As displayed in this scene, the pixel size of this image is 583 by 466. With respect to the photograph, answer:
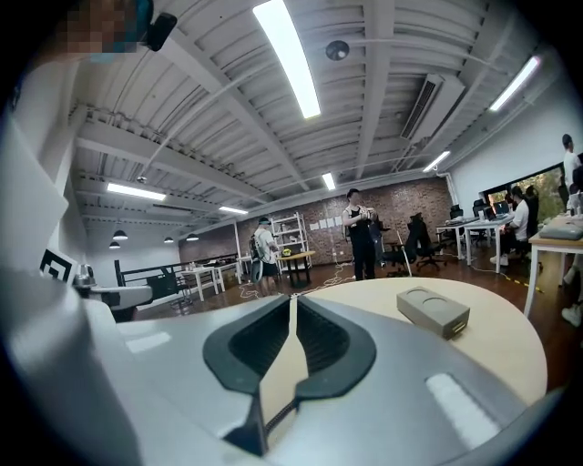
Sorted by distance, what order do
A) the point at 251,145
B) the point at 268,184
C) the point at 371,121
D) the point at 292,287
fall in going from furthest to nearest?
the point at 268,184
the point at 292,287
the point at 251,145
the point at 371,121

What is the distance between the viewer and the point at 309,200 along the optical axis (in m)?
4.684

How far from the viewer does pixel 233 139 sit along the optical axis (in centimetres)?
198.0

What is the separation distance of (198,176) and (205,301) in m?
2.711

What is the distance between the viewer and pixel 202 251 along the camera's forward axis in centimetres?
470.4

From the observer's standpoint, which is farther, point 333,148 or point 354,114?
point 333,148

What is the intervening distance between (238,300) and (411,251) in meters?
3.389

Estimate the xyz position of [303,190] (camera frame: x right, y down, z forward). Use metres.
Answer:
(0.319, -1.300, 4.682)

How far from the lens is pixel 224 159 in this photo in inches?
96.17

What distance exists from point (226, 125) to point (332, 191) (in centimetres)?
366.4

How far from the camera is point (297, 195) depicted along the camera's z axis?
449.3 cm

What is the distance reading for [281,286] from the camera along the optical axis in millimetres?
3178

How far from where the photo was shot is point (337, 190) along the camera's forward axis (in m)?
4.429

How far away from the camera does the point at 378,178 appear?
3.802 metres

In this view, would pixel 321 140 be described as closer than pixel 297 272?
Yes

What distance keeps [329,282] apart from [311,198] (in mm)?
2869

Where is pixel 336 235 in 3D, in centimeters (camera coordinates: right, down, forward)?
(138.8, 24.7, 442.0)

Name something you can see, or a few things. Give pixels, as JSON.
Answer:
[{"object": "light grey box", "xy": [434, 309]}]
